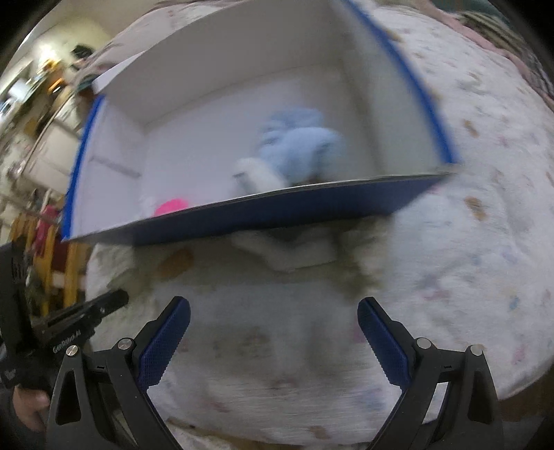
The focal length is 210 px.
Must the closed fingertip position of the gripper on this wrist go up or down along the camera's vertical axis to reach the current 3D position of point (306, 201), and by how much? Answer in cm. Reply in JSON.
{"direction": "up", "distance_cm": 5.4}

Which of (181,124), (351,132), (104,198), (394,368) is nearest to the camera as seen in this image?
(394,368)

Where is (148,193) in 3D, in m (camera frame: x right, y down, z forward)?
(-0.181, -0.067, 0.260)

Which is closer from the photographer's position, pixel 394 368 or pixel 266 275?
pixel 394 368

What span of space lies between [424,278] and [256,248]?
14.4 centimetres

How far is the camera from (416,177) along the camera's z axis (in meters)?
0.07

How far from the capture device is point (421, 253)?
15.0 centimetres

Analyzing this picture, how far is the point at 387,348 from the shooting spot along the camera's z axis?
7.2 cm

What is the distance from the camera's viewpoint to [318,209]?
0.12 metres

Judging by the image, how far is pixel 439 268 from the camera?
141mm

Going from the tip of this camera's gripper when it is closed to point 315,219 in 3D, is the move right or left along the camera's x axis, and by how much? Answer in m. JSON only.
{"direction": "right", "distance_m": 0.029}

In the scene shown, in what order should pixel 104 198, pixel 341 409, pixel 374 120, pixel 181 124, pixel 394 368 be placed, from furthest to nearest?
pixel 181 124 > pixel 104 198 > pixel 374 120 > pixel 341 409 > pixel 394 368

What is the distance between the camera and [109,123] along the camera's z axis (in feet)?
0.66

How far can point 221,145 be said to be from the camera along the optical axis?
0.23 m

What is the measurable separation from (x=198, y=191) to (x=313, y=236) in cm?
14.4

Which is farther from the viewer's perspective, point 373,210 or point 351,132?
point 351,132

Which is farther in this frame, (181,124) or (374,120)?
(181,124)

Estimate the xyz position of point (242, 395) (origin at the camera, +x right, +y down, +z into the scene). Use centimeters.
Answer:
(-3.1, 14.6, 15.9)

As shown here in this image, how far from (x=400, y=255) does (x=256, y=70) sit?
0.911 ft

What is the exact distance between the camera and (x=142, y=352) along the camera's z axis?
0.201ft

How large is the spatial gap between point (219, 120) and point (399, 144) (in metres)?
0.21

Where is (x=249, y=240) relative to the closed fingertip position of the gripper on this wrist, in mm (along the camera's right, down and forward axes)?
(-21, -37, 32)

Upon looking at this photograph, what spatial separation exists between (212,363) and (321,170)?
201 millimetres

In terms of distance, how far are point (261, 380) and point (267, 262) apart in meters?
0.11

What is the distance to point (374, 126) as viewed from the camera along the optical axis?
0.16m

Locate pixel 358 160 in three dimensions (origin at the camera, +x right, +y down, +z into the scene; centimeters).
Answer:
(7.9, -7.6, 18.1)

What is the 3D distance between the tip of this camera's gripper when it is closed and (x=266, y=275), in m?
0.06
